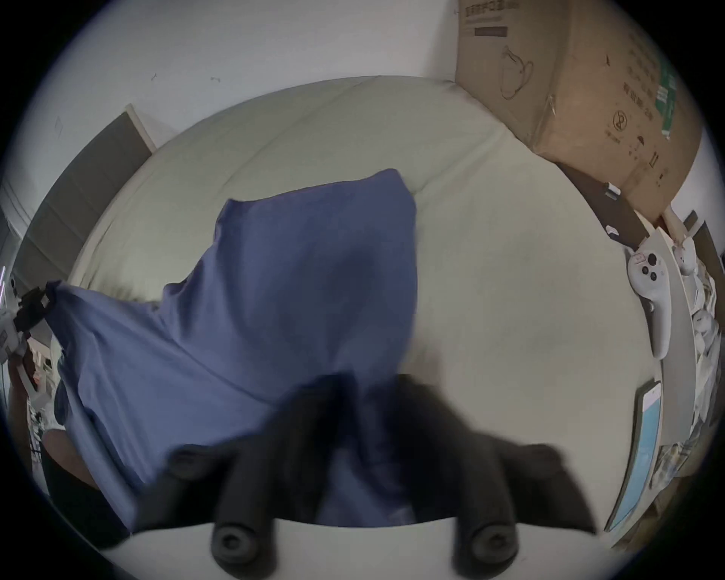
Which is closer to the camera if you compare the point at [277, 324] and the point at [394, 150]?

the point at [277, 324]

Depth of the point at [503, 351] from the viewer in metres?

around 0.107 meters

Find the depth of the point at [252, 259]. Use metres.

around 0.144 meters

